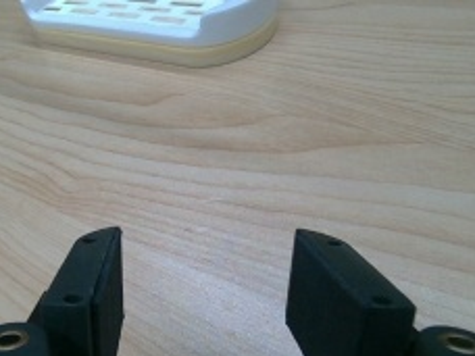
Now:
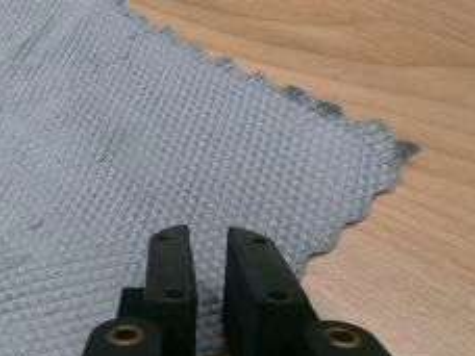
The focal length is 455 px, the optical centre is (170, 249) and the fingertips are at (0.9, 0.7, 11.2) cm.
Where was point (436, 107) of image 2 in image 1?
[327, 182]
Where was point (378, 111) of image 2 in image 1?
[279, 192]
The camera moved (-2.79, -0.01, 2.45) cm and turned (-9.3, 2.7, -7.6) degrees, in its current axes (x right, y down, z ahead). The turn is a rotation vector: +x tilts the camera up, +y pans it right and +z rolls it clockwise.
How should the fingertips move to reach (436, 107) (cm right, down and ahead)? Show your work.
In image 1: (327, 182)
Lens distortion: small
Without the rotation = (327, 182) rotated by (9.3, -2.7, 7.6) degrees = (321, 127)
Shift in x = 321 - 436 = -115 px
Pixels from centre = 321 - 170 = 151 px
Depth = (focal length * move right - pixels from centre * move ahead) / shift = (455 * (-2.79) - 151 * 2.45) / (-115) = (-1269.45 - 369.95) / (-115) = -1639.4 / (-115) = 14.3 cm
Right of the camera = (x - centre x) * depth / focal length = (436 - 170) * 14.3 / 455 = 8.4 cm
Down from the camera = (y - centre y) * depth / focal length = (107 - 249) * 14.3 / 455 = -4.5 cm
Offset = (right, down, depth) - fingertips = (8.4, -4.5, 14.3) - (0.9, 0.7, 11.2) = (7.5, -5.2, 3.1) cm
Would the fingertips close on that exact spot? no
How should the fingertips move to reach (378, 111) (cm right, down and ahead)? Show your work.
In image 1: (279, 192)
Lens distortion: small
Without the rotation = (279, 192) rotated by (9.3, -2.7, 7.6) degrees = (271, 130)
Shift in x = 271 - 378 = -107 px
Pixels from centre = 271 - 170 = 101 px
Depth = (focal length * move right - pixels from centre * move ahead) / shift = (455 * (-2.79) - 101 * 2.45) / (-107) = (-1269.45 - 247.45) / (-107) = -1516.9 / (-107) = 14.2 cm
Right of the camera = (x - centre x) * depth / focal length = (378 - 170) * 14.2 / 455 = 6.5 cm
Down from the camera = (y - centre y) * depth / focal length = (111 - 249) * 14.2 / 455 = -4.3 cm
Offset = (right, down, depth) - fingertips = (6.5, -4.3, 14.2) - (0.9, 0.7, 11.2) = (5.6, -5.0, 3.0) cm
Would the fingertips close on that exact spot? no
